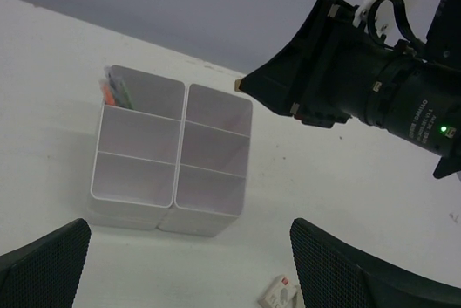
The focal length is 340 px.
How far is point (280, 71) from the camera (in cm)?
31.4
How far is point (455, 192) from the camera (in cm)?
80.3
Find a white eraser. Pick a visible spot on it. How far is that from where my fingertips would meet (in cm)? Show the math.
Where the fingertips would meet: at (185, 242), depth ≈ 14.8 cm
White eraser: at (281, 291), depth ≈ 46.2 cm
Forward = object depth - fingertip depth = 46.2 - 14.8 = 31.4 cm
Right of the fingertips ≈ 11.3 cm
Down from the fingertips ≈ 12.0 cm
Distance = √(forward² + right² + down²) = √(31.4² + 11.3² + 12.0²) = 35.5 cm
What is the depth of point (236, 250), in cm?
48.6
